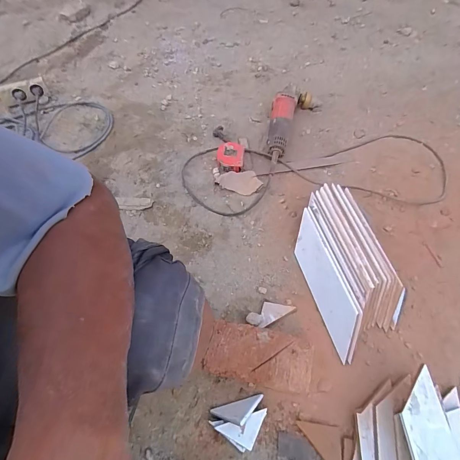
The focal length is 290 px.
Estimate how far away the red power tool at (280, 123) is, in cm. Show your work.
Opposite edges: (289, 94), (272, 162)
Real size parallel to the image plane ≈ 19.5 cm
Size in the image = √((289 − 272)² + (162 − 94)²) = 70 px
Distance = focal length × real size / size in the image = 290 × 19.5 / 70 = 80.8 cm
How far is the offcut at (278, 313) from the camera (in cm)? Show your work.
Opposite edges: (261, 309), (296, 309)
Real size parallel to the image plane ≈ 7.0 cm
Size in the image = 296 − 261 = 35 px
Distance = focal length × real size / size in the image = 290 × 7.0 / 35 = 58.0 cm
